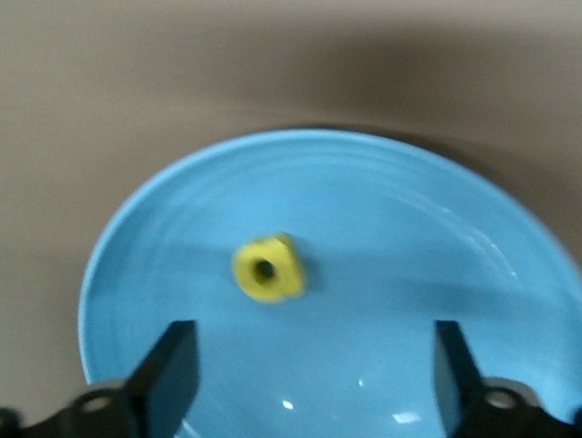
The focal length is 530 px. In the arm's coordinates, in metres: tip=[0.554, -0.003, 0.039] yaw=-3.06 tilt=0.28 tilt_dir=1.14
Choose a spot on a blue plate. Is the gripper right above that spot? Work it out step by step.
Blue plate: pixel (479, 246)
Spot straight below the gripper: (334, 273)
Offset right in the image: about 0.053 m
Offset up in the image: about 0.015 m
Image right, in the arm's axes = (cos(yaw), sin(yaw)) = (cos(-3.06), sin(-3.06)) = (-0.997, -0.082)
Image up, in the arm's axes = (-sin(yaw), cos(yaw)) = (0.082, -0.997)
Move = offset right * image right + offset up * image up = 0.053 * (-0.997, -0.082) + 0.015 * (0.082, -0.997) = (-0.052, -0.019) m
Goal = tip + move = (0.554, -0.003) + (-0.052, -0.019) = (0.502, -0.022) m
Distance to move = sqrt((-0.052)^2 + (-0.019)^2) = 0.055 m
Lined up (within 0.02 m)? 0.055 >= 0.02, so no
